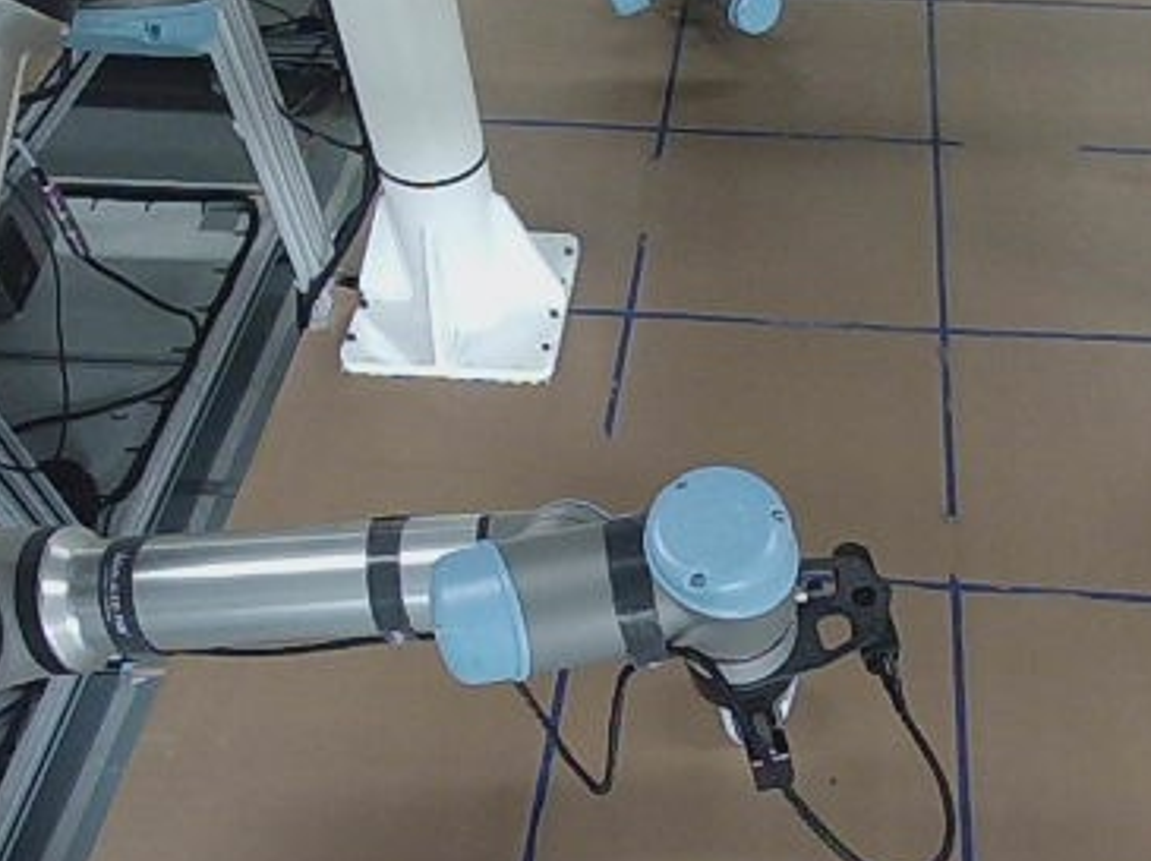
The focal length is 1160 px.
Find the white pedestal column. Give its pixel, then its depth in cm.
(449, 282), 137.0 cm
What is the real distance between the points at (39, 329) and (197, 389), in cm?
40.5
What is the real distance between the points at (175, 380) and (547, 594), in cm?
219.3
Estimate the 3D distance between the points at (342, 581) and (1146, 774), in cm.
77.3
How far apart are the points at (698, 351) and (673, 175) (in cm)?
36.4
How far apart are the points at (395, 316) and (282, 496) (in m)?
0.294
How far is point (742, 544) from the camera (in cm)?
57.9
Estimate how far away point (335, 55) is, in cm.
118.9
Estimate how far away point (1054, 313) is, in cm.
149.4
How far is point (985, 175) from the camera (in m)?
1.657
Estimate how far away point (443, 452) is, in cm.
134.7
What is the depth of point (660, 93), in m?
1.774
